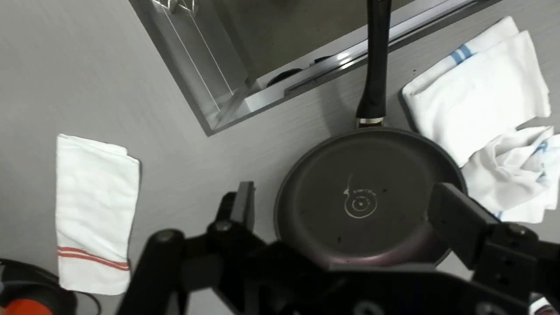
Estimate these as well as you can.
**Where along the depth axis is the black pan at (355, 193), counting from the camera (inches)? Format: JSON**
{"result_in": 23.1}

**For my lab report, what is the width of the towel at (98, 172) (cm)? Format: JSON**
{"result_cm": 15.6}

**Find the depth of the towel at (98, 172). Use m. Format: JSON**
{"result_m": 0.597}

